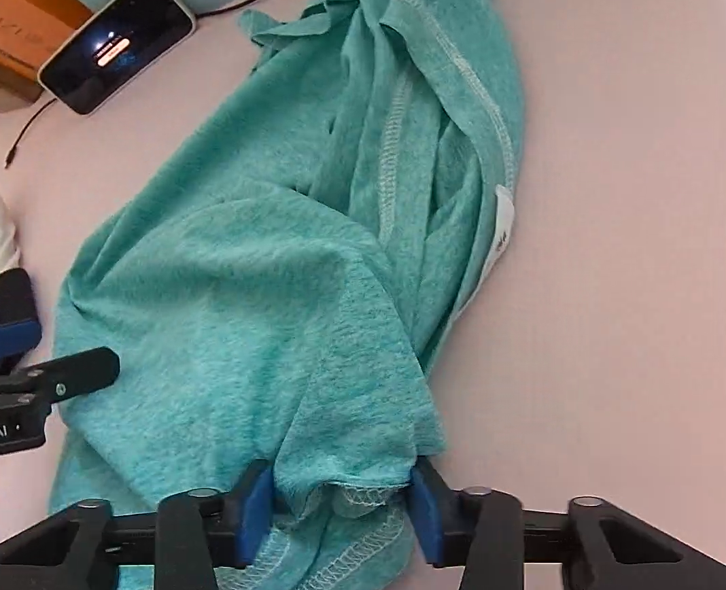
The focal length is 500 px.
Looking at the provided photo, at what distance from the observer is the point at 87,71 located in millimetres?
381

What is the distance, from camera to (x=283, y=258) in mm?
154

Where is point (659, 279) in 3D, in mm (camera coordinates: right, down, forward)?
(103, -8, 156)

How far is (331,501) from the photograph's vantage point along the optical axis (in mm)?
133

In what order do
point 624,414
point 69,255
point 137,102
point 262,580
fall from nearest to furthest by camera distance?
point 262,580 < point 624,414 < point 69,255 < point 137,102

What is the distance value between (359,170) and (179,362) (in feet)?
0.328

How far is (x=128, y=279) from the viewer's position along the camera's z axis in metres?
0.233

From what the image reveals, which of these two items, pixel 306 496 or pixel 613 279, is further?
pixel 613 279

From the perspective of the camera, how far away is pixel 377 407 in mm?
129

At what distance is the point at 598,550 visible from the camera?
0.219 feet

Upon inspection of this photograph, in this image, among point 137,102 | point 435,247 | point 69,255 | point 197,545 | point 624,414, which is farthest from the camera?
point 137,102

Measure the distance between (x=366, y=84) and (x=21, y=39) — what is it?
18.34 inches

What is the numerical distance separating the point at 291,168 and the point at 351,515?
0.523 feet

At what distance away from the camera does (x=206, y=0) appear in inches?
14.39

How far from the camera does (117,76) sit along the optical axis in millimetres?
393

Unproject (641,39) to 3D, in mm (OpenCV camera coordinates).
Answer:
(132, -124, 193)

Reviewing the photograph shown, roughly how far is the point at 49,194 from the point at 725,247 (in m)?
0.486

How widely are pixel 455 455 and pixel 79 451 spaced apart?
17.6 cm

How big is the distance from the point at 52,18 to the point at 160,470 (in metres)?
0.459

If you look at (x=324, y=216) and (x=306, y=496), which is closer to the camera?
(x=306, y=496)

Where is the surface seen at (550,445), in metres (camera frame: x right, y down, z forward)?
(0.061, 0.047, 0.150)

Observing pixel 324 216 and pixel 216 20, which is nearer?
pixel 324 216

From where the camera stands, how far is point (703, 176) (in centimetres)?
16.0
